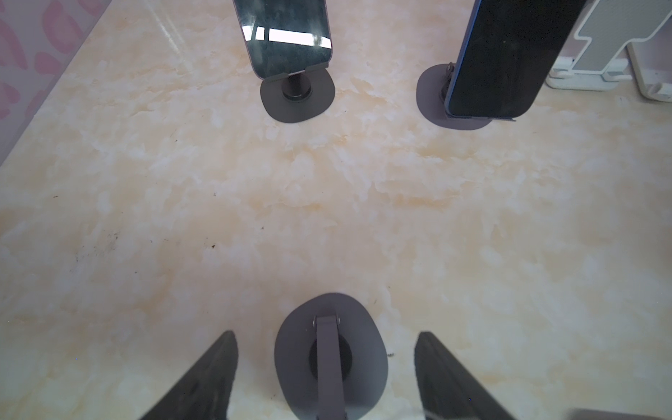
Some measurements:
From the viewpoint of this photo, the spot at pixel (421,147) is 24.6 centimeters away.
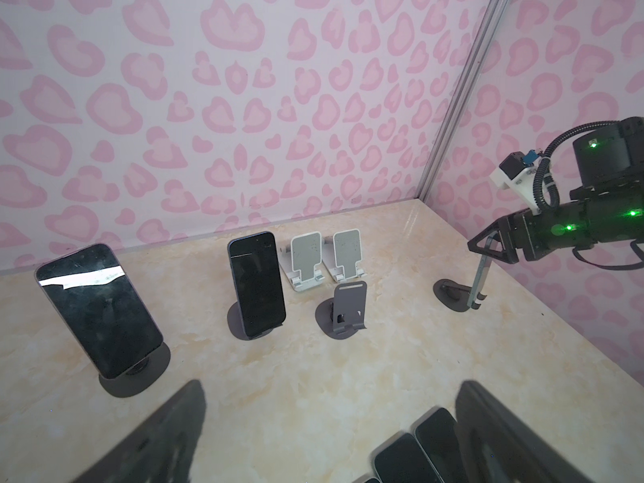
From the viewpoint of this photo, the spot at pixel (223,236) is 62.9 centimeters away.
